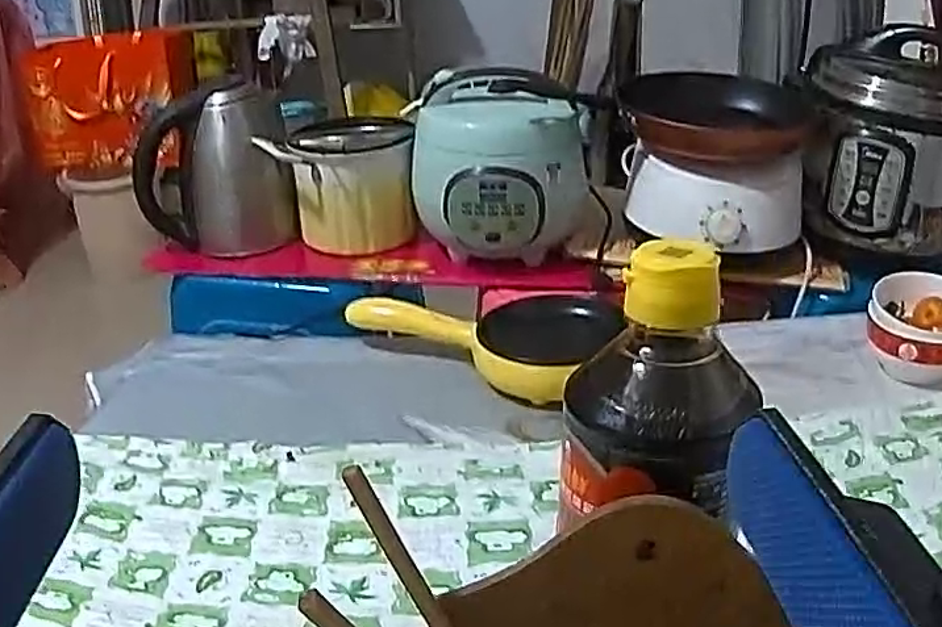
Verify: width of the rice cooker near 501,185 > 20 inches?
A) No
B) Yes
A) No

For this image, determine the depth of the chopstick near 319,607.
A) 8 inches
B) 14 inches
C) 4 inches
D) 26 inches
A) 8 inches

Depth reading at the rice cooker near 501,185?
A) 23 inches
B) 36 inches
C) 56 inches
B) 36 inches

